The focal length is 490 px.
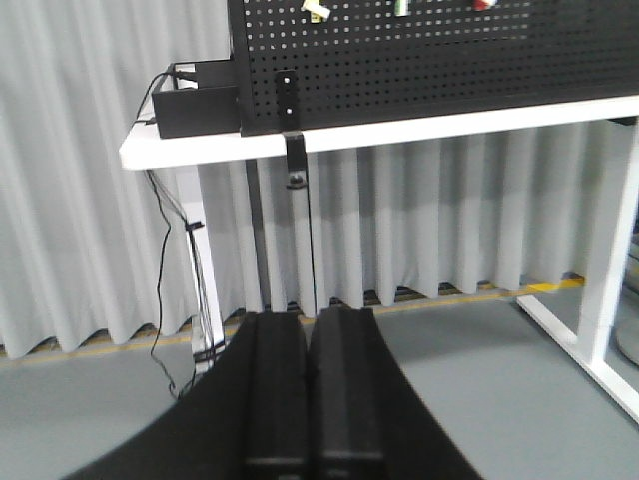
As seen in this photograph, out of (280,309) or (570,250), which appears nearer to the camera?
(280,309)

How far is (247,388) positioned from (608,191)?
139.9 cm

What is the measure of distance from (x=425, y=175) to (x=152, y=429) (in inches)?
62.40

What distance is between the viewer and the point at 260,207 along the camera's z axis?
1.53m

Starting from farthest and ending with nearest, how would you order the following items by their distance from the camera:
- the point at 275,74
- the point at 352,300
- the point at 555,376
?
1. the point at 352,300
2. the point at 555,376
3. the point at 275,74

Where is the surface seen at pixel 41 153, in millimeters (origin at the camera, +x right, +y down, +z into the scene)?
(-758, -184, 1410)

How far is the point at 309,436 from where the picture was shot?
7.6cm

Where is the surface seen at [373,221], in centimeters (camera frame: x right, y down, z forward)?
(22.0, 1.1, 164.6)

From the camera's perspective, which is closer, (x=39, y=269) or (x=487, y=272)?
(x=39, y=269)

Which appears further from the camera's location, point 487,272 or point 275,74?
point 487,272

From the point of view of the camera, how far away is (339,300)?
5.703ft

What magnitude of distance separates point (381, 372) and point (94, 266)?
5.229ft

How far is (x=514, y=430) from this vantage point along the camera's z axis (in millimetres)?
1259

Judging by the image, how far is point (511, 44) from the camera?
0.78 metres

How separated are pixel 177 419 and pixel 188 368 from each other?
1.55 m

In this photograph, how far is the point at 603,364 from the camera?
4.638ft

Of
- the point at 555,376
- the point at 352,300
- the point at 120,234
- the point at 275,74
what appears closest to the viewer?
the point at 275,74

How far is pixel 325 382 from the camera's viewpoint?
0.276ft

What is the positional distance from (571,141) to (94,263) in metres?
1.57

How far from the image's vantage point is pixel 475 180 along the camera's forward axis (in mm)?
1623

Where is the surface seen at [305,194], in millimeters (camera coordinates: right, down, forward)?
(-10, -73, 1523)

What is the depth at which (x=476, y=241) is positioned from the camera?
1719mm

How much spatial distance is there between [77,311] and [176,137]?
1.10 m
